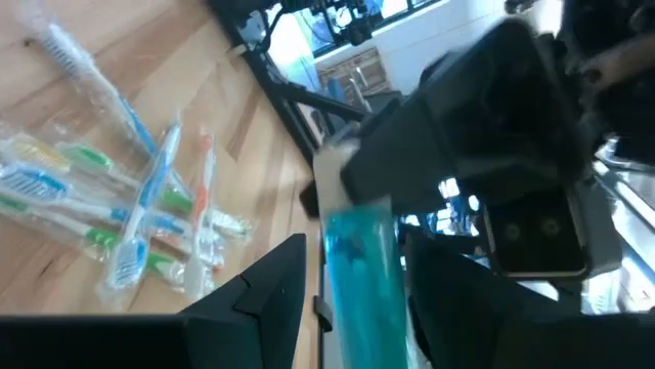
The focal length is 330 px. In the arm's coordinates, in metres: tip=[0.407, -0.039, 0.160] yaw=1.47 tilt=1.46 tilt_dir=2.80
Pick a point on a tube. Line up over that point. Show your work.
Tube: at (360, 277)
Spot straight below the gripper: (11, 359)
Gap right in the picture ≈ 0.000 m
Gap up in the picture ≈ -0.013 m, ignoring height (the point only appears above the landing spot because of the viewpoint)
Picture right, in the arm's axes = (cos(yaw), sin(yaw)) = (cos(1.47), sin(1.47)) = (0.101, 0.995)
Picture up, in the arm's axes = (-sin(yaw), cos(yaw)) = (-0.995, 0.101)
Move = gap right × picture right + gap up × picture up = 0.000 × (0.101, 0.995) + (-0.013) × (-0.995, 0.101) = (0.013, -0.001) m
Goal = tip + move = (0.407, -0.039) + (0.013, -0.001) = (0.420, -0.040) m
Distance to move = √(0.013² + (-0.001)²) = 0.013 m
Lined up before the move (within 0.02 m)? 0.013 < 0.02, so yes
